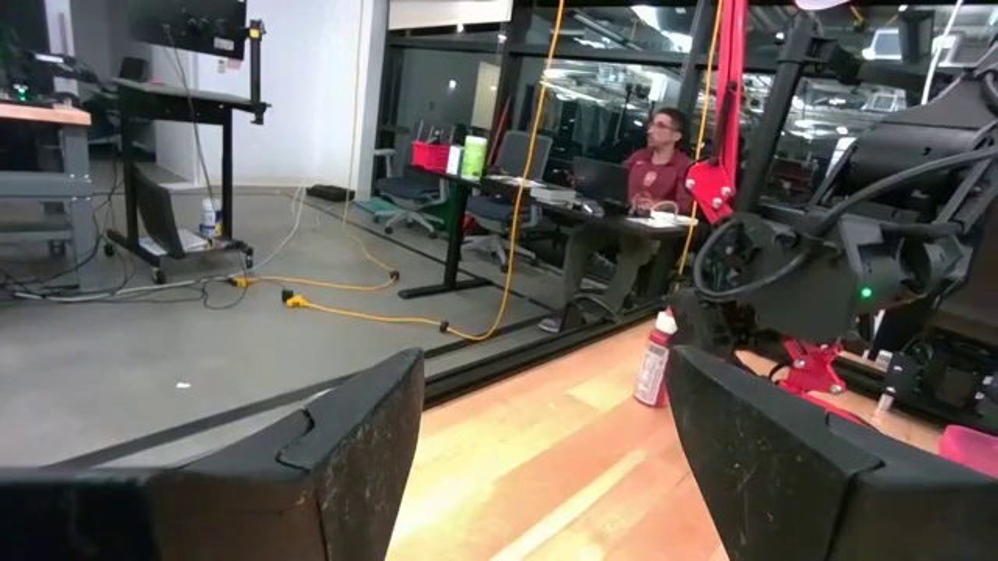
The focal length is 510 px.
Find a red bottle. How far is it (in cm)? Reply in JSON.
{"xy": [649, 395], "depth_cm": 51.4}
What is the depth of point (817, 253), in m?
0.294
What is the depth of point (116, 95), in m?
2.277
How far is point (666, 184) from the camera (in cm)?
237.4
